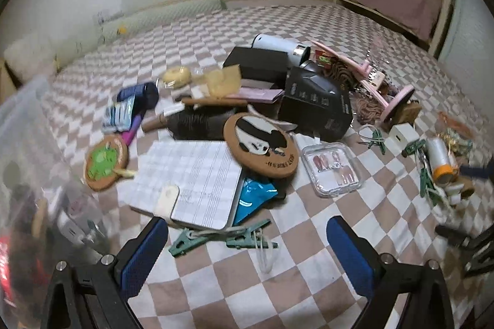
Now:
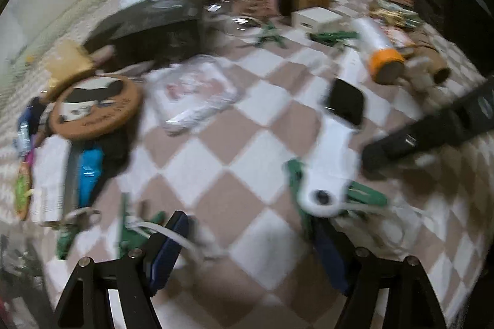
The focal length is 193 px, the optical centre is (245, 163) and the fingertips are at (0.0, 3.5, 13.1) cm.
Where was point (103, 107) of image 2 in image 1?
[277, 154]
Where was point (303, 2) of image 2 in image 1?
[401, 119]
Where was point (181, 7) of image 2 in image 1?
[336, 96]
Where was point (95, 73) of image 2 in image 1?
[247, 107]
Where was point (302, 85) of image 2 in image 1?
[391, 188]
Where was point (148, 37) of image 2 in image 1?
[313, 112]
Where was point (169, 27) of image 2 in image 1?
[333, 115]
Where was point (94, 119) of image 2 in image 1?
[276, 164]
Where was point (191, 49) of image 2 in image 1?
[334, 135]
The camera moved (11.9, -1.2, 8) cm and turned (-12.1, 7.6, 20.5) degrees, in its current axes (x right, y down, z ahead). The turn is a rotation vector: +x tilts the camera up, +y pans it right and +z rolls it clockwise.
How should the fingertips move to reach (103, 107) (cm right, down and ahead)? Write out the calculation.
Same point in image 1: (277, 154)
Lens distortion: too large to triangulate
Estimated depth ~ 12.8 cm
Right of the camera ~ -12.4 cm
Down from the camera ~ -4.9 cm
Offset = (right, down, depth) - fingertips = (-12.4, -4.9, 12.8) - (0.0, 3.5, 13.1) = (-12.4, -8.4, -0.3) cm
If I closed now, would that point be between the fingertips? no
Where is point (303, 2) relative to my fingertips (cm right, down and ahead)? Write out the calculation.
Same point in image 1: (401, 119)
Lens distortion: too large to triangulate
Estimated depth ~ 17.7 cm
Right of the camera ~ 7.5 cm
Down from the camera ~ -21.0 cm
Offset = (right, down, depth) - fingertips = (7.5, -21.0, 17.7) - (0.0, 3.5, 13.1) = (7.5, -24.5, 4.6) cm
If I closed now, would that point be between the fingertips? no
